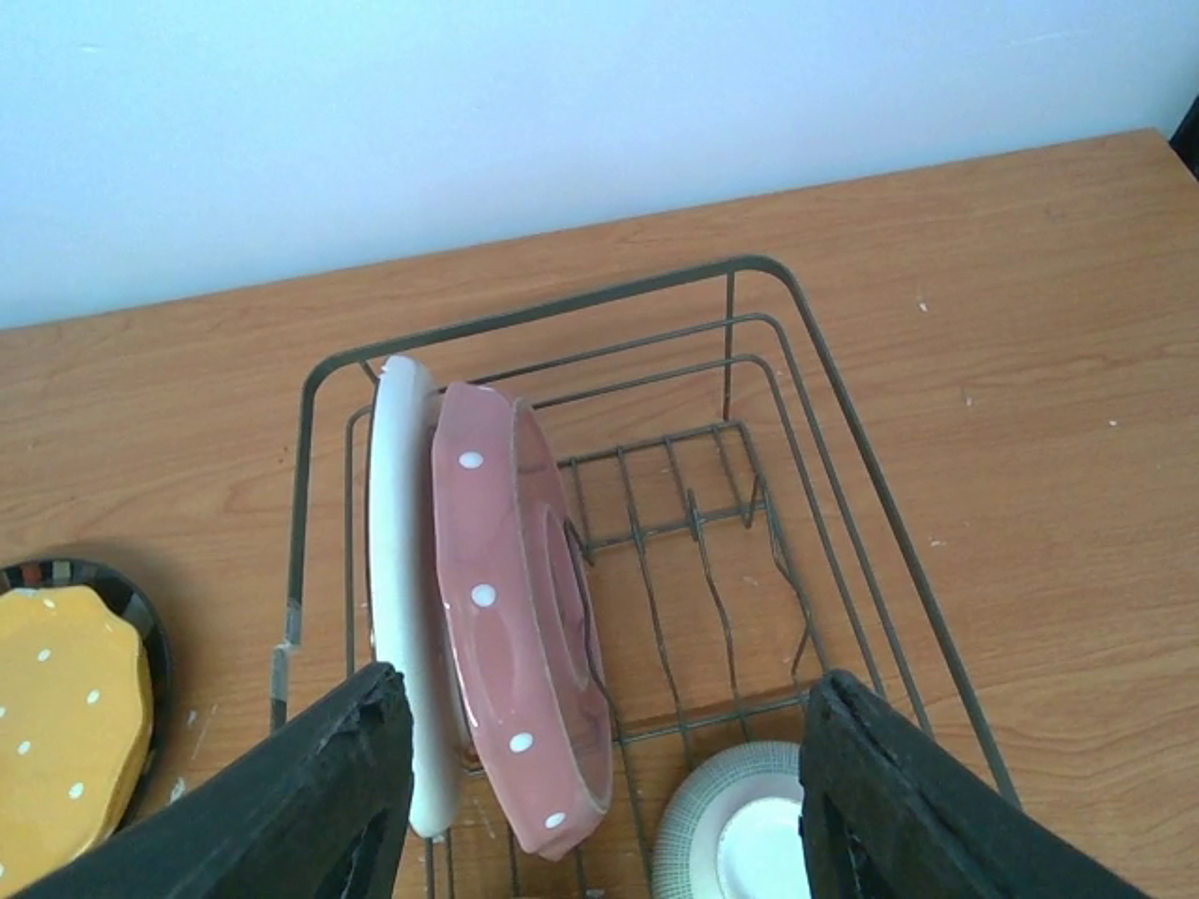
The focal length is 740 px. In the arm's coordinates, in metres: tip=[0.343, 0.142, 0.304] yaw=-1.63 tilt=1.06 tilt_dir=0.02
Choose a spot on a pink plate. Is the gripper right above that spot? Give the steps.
Pink plate: pixel (514, 594)
Going straight down, the gripper lands at: (694, 841)
Offset right in the image ≈ -0.044 m
Offset up in the image ≈ 0.057 m
Image right, in the arm's axes = (cos(yaw), sin(yaw)) = (cos(-1.63), sin(-1.63)) = (-0.059, -0.998)
Image up, in the arm's axes = (-sin(yaw), cos(yaw)) = (0.998, -0.059)
Move = offset right × image right + offset up × image up = -0.044 × (-0.059, -0.998) + 0.057 × (0.998, -0.059) = (0.059, 0.041) m
Target = tip + move = (0.343, 0.142) + (0.059, 0.041) = (0.402, 0.183) m
Distance to move = √(0.059² + 0.041²) = 0.072 m
Lined up (within 0.02 m)? 0.072 ≥ 0.02, so no
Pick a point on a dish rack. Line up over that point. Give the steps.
Dish rack: pixel (752, 557)
Going straight down, the gripper lands at: (694, 841)
Offset right in the image ≈ 0.038 m
Offset up in the image ≈ 0.146 m
Image right, in the arm's axes = (cos(yaw), sin(yaw)) = (cos(-1.63), sin(-1.63)) = (-0.059, -0.998)
Image up, in the arm's axes = (-sin(yaw), cos(yaw)) = (0.998, -0.059)
Move = offset right × image right + offset up × image up = 0.038 × (-0.059, -0.998) + 0.146 × (0.998, -0.059) = (0.143, -0.047) m
Target = tip + move = (0.343, 0.142) + (0.143, -0.047) = (0.486, 0.095) m
Distance to move = √(0.143² + (-0.047)²) = 0.151 m
Lined up to begin with (within 0.02 m)? 0.151 ≥ 0.02, so no
